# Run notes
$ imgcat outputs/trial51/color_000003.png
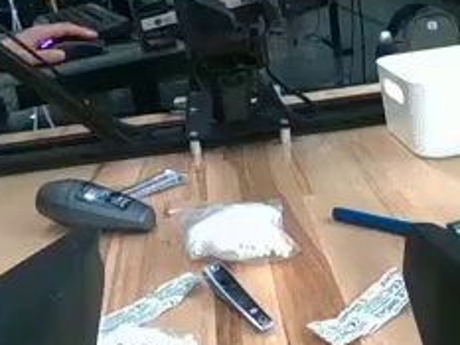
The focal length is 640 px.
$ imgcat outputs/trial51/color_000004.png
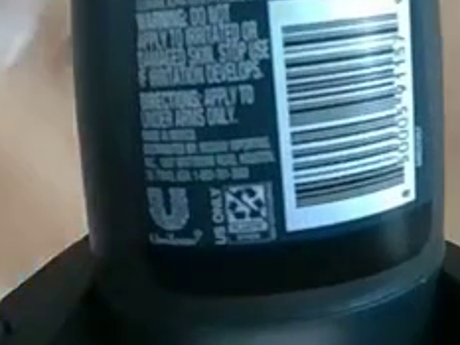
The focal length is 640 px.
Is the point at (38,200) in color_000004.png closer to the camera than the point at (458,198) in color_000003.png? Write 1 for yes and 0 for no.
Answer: 1
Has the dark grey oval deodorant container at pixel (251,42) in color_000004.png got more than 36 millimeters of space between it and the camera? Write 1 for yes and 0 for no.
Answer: 1
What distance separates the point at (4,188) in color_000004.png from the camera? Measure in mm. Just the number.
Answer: 215
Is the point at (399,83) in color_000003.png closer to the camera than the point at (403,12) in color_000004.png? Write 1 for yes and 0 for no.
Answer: 0
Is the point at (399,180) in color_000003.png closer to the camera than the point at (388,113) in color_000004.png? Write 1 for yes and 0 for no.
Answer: 0
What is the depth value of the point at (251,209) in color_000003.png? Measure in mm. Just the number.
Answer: 531
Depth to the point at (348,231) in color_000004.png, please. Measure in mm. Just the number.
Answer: 76
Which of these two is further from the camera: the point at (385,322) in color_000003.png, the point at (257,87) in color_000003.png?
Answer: point at (257,87) in color_000003.png
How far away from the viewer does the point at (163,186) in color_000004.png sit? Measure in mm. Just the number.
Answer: 75
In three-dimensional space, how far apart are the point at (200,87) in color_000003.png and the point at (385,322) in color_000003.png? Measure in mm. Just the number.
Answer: 454
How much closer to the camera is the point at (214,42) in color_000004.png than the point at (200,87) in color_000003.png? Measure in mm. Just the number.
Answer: 724
